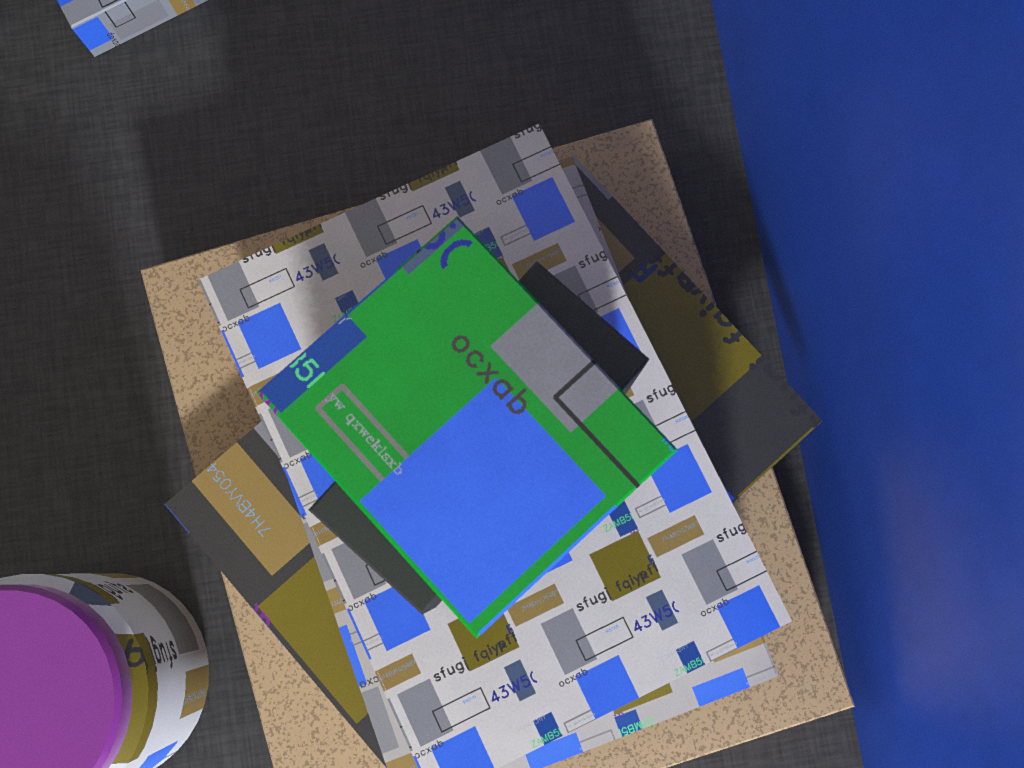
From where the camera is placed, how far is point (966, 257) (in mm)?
322

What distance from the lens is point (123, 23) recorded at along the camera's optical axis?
1.764 ft

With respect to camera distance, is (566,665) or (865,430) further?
(865,430)

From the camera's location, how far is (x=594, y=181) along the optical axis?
1.578 ft

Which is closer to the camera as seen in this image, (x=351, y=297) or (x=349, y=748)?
(x=351, y=297)

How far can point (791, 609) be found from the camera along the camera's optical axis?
1.538 ft

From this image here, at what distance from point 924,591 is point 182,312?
0.309 metres

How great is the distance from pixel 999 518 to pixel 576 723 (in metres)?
0.150

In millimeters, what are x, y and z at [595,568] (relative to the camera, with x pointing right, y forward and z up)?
(28, 395, -62)

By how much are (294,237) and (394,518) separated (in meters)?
0.148

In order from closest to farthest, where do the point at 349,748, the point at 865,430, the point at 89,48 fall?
1. the point at 865,430
2. the point at 349,748
3. the point at 89,48

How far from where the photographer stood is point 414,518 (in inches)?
11.92

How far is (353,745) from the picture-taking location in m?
0.460

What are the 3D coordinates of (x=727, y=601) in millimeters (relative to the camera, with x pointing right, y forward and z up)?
(73, 394, -73)

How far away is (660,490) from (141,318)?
0.265 metres

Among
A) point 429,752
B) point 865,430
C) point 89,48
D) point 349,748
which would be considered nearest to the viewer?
point 429,752

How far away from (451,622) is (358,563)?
0.122 ft

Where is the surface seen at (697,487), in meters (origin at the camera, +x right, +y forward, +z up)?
(0.063, 0.400, -0.035)

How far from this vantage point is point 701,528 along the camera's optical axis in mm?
397

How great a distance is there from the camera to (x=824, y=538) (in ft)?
1.664

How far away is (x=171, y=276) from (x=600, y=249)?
19.0cm

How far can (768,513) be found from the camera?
475 mm
